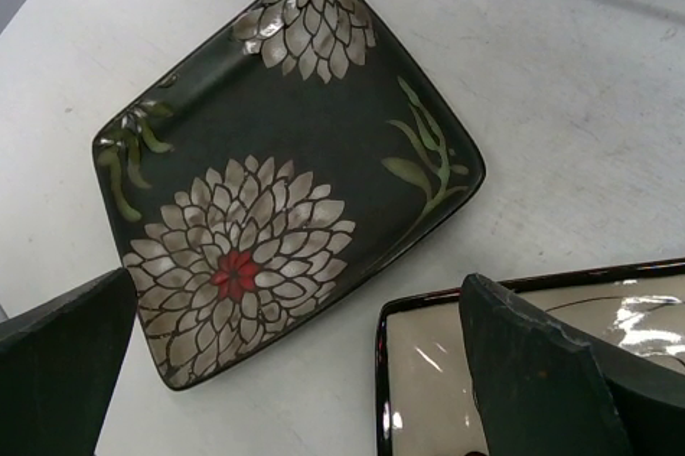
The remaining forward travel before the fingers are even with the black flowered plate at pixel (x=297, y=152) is 5.9 inches.
